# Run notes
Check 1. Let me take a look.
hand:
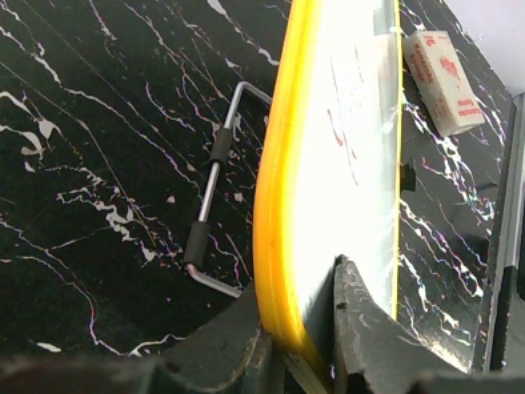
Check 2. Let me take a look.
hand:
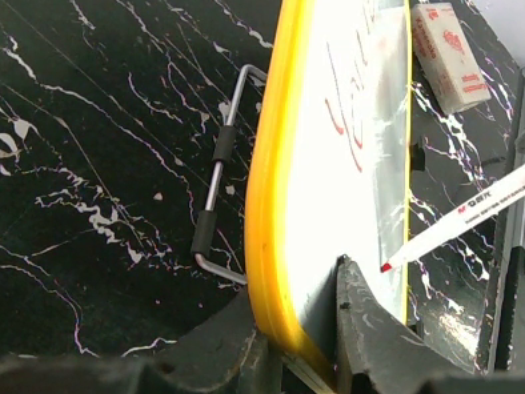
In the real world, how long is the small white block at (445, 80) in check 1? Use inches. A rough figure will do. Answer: 5
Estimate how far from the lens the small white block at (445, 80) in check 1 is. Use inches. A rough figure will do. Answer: 22
